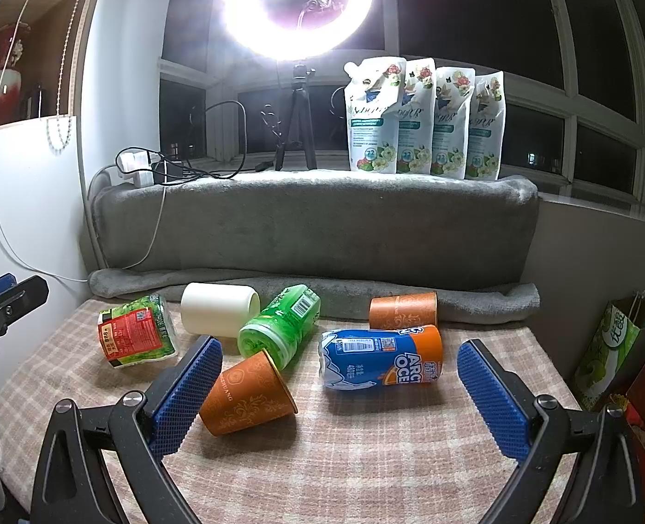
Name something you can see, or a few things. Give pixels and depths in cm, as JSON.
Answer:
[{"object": "checked tablecloth", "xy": [359, 474], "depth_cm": 19.0}]

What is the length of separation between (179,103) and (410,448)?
1171 mm

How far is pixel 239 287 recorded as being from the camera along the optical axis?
36.8 centimetres

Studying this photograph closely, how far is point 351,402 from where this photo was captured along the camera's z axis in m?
0.272

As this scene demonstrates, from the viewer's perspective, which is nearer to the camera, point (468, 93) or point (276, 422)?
point (276, 422)

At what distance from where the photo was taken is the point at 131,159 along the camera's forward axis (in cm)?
42.9

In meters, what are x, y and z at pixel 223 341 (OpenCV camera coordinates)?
(-0.138, 0.110, 0.368)

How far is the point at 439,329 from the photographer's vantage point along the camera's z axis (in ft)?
1.217

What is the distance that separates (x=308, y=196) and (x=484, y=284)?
30.8 cm

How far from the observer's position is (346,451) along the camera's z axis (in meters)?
0.215

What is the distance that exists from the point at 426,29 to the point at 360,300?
1.139 meters

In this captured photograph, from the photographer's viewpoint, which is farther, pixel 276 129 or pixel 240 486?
pixel 276 129

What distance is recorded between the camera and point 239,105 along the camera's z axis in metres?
1.016

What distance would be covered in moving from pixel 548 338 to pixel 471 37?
116.9cm

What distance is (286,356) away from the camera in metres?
0.296

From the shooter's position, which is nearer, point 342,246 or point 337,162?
point 342,246

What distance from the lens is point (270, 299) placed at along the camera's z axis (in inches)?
16.57

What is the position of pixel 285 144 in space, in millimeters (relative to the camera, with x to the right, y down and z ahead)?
(-66, -204, 463)
